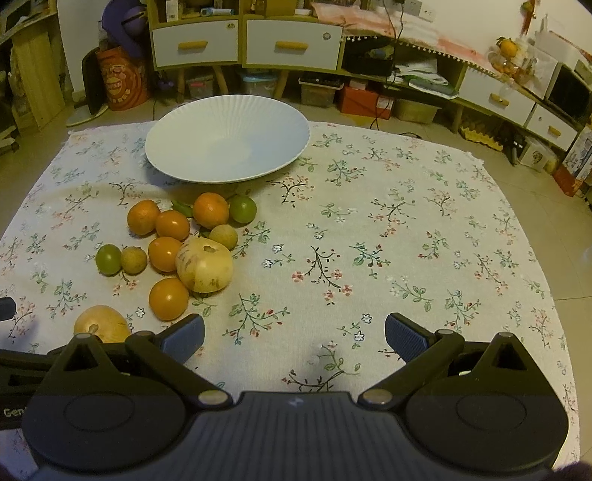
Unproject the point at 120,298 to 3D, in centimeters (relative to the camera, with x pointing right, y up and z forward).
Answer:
(-16.3, -5.3, 21.8)

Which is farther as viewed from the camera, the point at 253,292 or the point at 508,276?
the point at 508,276

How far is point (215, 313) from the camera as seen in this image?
0.738 feet

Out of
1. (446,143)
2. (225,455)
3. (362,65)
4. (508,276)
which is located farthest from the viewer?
(446,143)

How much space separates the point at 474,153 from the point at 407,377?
1.381 metres

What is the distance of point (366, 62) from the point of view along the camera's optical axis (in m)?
0.905

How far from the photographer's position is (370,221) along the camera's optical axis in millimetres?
293

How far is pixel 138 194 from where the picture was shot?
290mm

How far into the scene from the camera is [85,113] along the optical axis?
1066 millimetres

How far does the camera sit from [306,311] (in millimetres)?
226

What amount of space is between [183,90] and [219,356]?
48.46 inches

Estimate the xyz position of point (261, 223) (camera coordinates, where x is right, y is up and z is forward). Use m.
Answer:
(-0.034, 0.017, 0.279)

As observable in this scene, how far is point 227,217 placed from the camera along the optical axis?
27.1 cm

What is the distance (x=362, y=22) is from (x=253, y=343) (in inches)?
43.94

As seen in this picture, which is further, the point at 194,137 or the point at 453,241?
the point at 194,137

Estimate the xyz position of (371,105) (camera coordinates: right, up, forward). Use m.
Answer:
(0.323, 0.582, 1.073)

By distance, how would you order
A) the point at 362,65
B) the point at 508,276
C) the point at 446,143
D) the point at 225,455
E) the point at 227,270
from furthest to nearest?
the point at 446,143 → the point at 362,65 → the point at 508,276 → the point at 227,270 → the point at 225,455

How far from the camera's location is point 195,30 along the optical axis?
802 millimetres

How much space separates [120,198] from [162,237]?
11.6 cm

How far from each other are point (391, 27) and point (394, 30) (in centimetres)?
1.7

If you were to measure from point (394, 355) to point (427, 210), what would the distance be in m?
0.191

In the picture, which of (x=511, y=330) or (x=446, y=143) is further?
(x=446, y=143)

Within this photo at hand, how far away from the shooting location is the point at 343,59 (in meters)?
0.922
